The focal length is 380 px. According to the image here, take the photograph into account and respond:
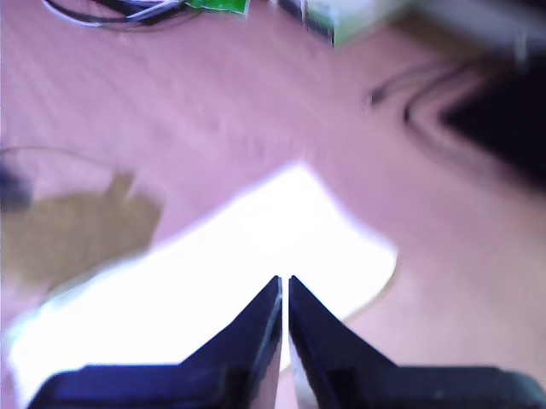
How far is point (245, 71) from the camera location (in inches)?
17.61

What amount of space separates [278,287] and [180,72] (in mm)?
393

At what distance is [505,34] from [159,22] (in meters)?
0.427

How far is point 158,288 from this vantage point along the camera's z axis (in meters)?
0.288

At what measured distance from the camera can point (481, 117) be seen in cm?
37.9

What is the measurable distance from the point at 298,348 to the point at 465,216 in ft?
0.863

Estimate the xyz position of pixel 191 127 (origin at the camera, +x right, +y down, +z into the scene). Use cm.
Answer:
(-8.9, -8.1, 39.4)

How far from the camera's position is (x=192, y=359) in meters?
0.080

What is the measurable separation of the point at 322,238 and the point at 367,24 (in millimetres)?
300

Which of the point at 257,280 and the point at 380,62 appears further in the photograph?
the point at 380,62

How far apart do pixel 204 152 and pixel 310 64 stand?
0.581 feet

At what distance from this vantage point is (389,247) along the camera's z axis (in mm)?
302

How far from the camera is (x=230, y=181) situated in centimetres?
34.9

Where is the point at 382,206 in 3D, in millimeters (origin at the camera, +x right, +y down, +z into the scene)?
(88, 0, 327)

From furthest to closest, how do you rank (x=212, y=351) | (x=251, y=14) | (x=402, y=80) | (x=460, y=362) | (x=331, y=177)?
1. (x=251, y=14)
2. (x=402, y=80)
3. (x=331, y=177)
4. (x=460, y=362)
5. (x=212, y=351)

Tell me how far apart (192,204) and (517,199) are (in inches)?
10.83

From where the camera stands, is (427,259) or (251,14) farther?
(251,14)

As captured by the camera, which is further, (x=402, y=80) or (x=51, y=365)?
(x=402, y=80)

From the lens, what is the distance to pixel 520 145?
1.162 feet

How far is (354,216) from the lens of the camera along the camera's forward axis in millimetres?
322

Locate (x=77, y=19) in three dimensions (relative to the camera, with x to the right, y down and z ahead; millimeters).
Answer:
(-272, -254, 523)

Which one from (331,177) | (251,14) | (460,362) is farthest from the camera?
(251,14)

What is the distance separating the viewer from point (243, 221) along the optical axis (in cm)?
32.3
